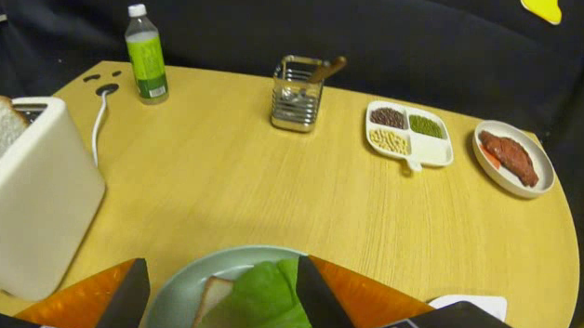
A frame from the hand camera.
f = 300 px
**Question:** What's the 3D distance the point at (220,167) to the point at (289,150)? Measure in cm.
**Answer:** 10.8

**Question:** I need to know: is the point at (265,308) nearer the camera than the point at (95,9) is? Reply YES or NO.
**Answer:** YES

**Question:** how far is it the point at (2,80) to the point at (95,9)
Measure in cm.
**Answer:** 42.6

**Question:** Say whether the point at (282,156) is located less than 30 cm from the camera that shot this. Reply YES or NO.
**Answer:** NO

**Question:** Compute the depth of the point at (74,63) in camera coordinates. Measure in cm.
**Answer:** 71.0

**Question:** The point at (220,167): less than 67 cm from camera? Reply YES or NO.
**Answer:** YES

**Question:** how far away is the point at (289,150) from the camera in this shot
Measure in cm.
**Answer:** 46.3

